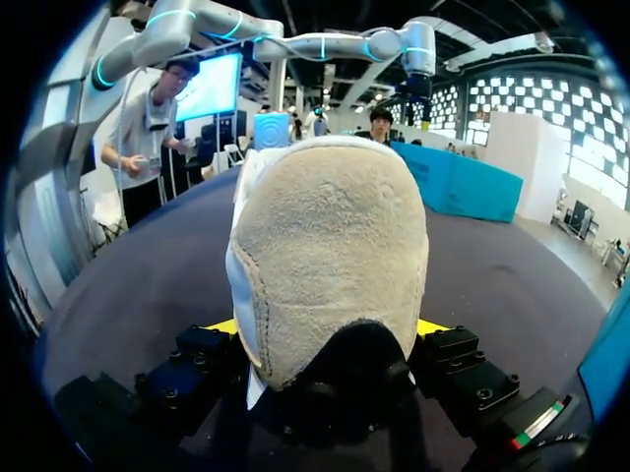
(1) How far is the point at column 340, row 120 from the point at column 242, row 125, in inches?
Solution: Roughly 123.3 in
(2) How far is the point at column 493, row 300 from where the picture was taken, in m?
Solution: Roughly 0.173 m
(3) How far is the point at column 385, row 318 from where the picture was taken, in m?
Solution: Roughly 0.061 m
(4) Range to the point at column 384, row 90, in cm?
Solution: Roughly 543.3 cm
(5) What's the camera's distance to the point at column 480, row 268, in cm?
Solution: Roughly 22.8 cm
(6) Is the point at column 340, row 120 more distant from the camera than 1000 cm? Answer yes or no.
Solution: No
